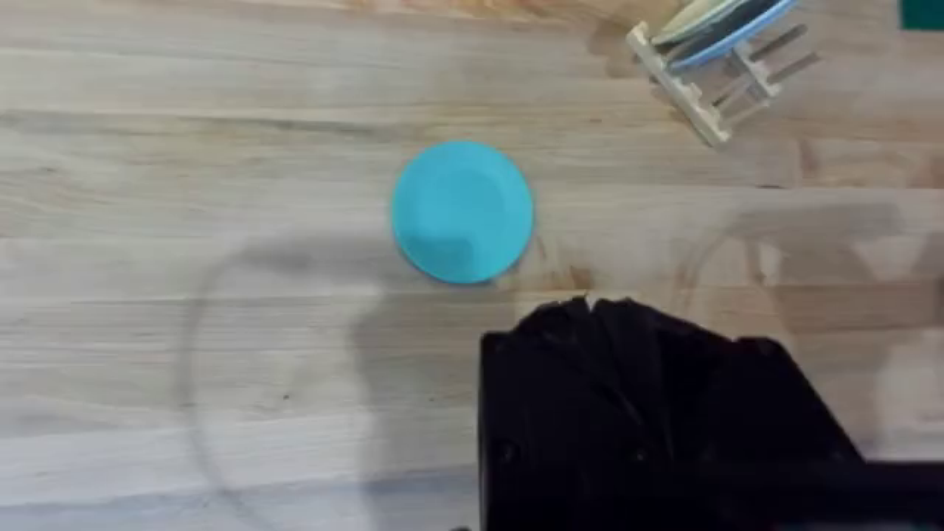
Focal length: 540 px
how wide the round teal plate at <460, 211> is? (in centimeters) That'd be about 11.7 cm.
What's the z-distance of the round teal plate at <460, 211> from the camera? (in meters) It's 0.435 m away.
